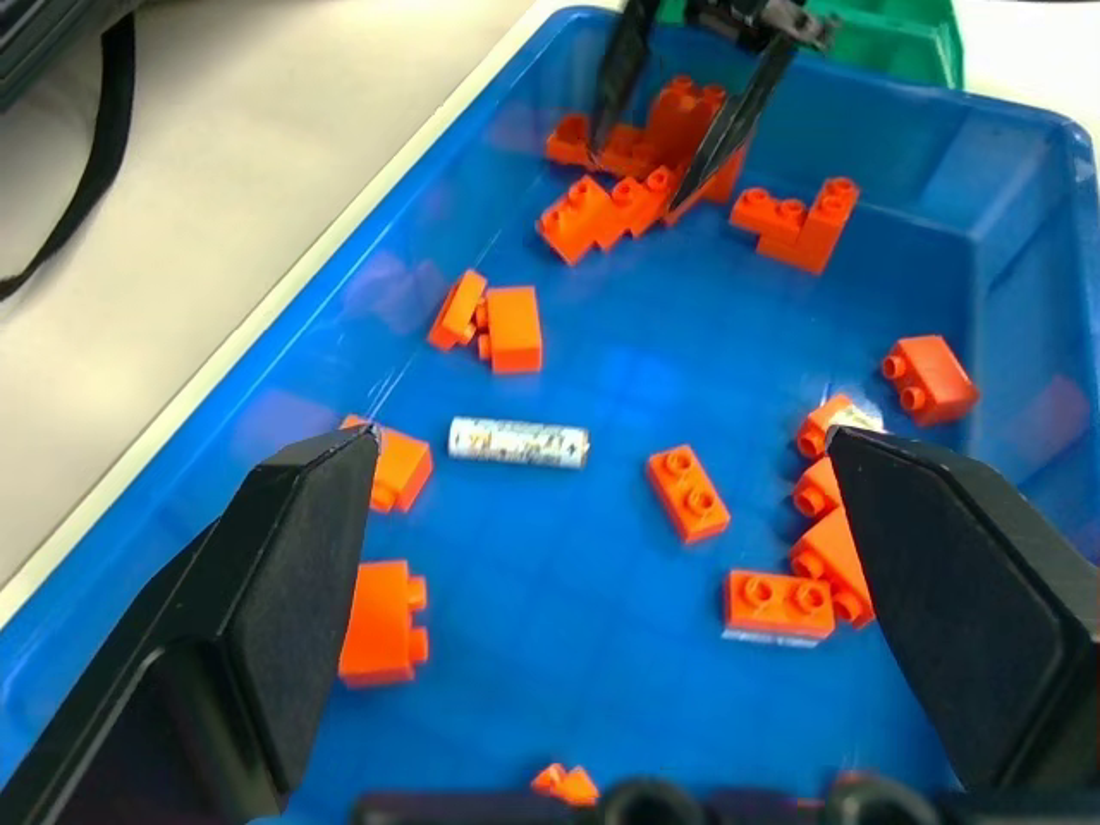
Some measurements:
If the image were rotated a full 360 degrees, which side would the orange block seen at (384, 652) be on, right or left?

Left

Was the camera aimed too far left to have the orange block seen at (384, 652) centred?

No

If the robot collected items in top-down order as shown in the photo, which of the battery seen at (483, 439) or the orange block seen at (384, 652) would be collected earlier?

The battery

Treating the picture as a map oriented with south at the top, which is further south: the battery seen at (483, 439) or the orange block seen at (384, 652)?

The battery

